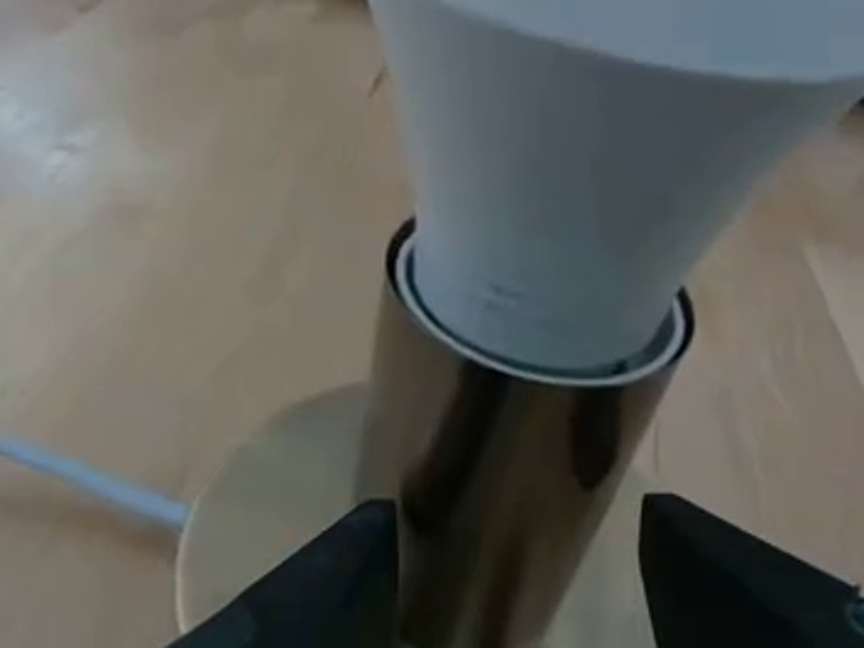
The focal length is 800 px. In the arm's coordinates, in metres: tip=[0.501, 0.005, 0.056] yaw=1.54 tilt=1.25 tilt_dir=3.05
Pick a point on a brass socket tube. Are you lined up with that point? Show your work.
Brass socket tube: pixel (510, 482)
Going straight down, the gripper lands at: (517, 530)
Offset right in the image ≈ -0.004 m
Offset up in the image ≈ -0.004 m
Image right, in the arm's axes = (cos(yaw), sin(yaw)) = (cos(1.54), sin(1.54)) = (0.031, 1.000)
Image up, in the arm's axes = (-sin(yaw), cos(yaw)) = (-1.000, 0.031)
Move = offset right × image right + offset up × image up = -0.004 × (0.031, 1.000) + (-0.004) × (-1.000, 0.031) = (0.004, -0.004) m
Goal = tip + move = (0.501, 0.005) + (0.004, -0.004) = (0.505, 0.001) m
Length of the move = √(0.004² + (-0.004)²) = 0.006 m
Lined up (within 0.02 m)? 0.006 < 0.02, so yes
